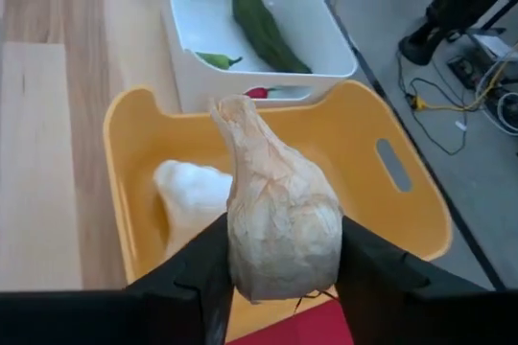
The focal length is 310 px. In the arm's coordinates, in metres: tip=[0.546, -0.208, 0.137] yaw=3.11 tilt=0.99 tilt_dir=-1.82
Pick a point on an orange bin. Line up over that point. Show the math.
Orange bin: at (392, 207)
Where the gripper would land: (283, 227)
Gap right in the picture ≈ 0.129 m
Gap up in the picture ≈ 0.068 m
Picture right, in the arm's axes = (cos(yaw), sin(yaw)) = (cos(3.11), sin(3.11)) = (-1.000, 0.032)
Picture up, in the arm's axes = (-sin(yaw), cos(yaw)) = (-0.032, -1.000)
Move = gap right · picture right + gap up · picture up = 0.129 · (-1.000, 0.032) + 0.068 · (-0.032, -1.000) = (-0.131, -0.064) m
Goal = tip + move = (0.546, -0.208) + (-0.131, -0.064) = (0.415, -0.272) m
Distance to move = √((-0.131)² + (-0.064)²) = 0.146 m
Lined up already (within 0.02 m)? 0.146 ≥ 0.02, so no
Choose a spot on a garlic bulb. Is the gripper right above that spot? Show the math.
Garlic bulb: at (279, 225)
Where the gripper would land: (283, 227)
Gap right in the picture ≈ -0.012 m
Gap up in the picture ≈ -0.010 m
Picture right, in the arm's axes = (cos(yaw), sin(yaw)) = (cos(3.11), sin(3.11)) = (-1.000, 0.032)
Picture up, in the arm's axes = (-sin(yaw), cos(yaw)) = (-0.032, -1.000)
Move = gap right · picture right + gap up · picture up = -0.012 · (-1.000, 0.032) + (-0.010) · (-0.032, -1.000) = (0.012, 0.010) m
Goal = tip + move = (0.546, -0.208) + (0.012, 0.010) = (0.558, -0.198) m
Distance to move = √(0.012² + 0.010²) = 0.016 m
Lined up (within 0.02 m)? 0.016 < 0.02, so yes
